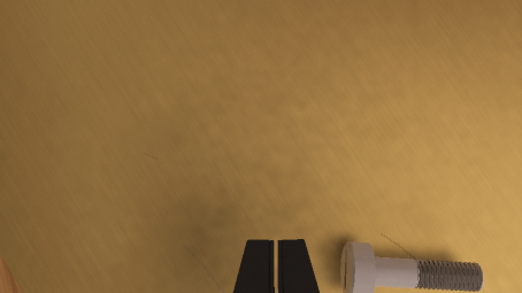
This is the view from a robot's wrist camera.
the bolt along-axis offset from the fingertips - 0.074 m
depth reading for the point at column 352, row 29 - 0.238 m
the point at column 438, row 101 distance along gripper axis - 0.128 m
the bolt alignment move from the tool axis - Right: 0.052 m, down: 0.066 m
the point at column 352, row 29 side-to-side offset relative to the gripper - Right: 0.037 m
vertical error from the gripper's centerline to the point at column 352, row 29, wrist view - Up: 0.018 m
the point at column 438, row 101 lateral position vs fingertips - Right: 0.077 m
